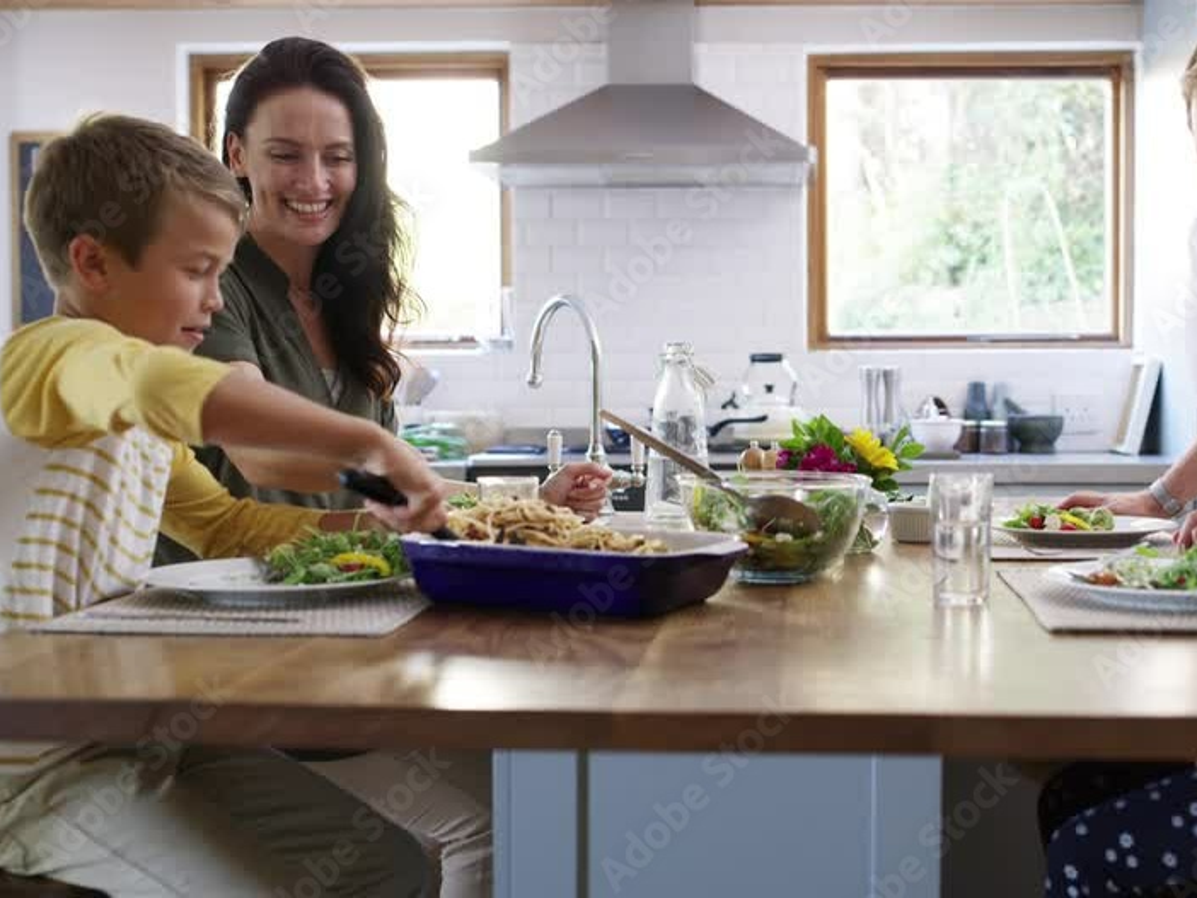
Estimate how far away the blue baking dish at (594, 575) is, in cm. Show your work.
Edge pixels: (412, 579), (731, 575)
Real size ~ 31.6 cm
Size in the image = sqrt((731 - 412)**2 + (579 - 575)**2) = 319 px
Focal length ~ 1580 px
Distance = focal length * real size / size in the image = 1580 * 31.6 / 319 = 156.5 cm
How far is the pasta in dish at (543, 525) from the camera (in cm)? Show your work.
Edge pixels: (447, 527), (663, 543)
Real size ~ 22.4 cm
Size in the image = sqrt((663 - 447)**2 + (543 - 527)**2) = 217 px
Distance = focal length * real size / size in the image = 1580 * 22.4 / 217 = 163.1 cm
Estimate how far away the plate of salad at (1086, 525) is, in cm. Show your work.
Edge pixels: (1002, 517), (1171, 530)
Real size ~ 24.1 cm
Size in the image = sqrt((1171 - 1002)**2 + (530 - 517)**2) = 169 px
Distance = focal length * real size / size in the image = 1580 * 24.1 / 169 = 225.3 cm
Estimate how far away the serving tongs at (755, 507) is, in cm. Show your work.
Edge pixels: (603, 420), (823, 524)
Real size ~ 27.9 cm
Size in the image = sqrt((823 - 603)**2 + (524 - 420)**2) = 243 px
Distance = focal length * real size / size in the image = 1580 * 27.9 / 243 = 181.4 cm
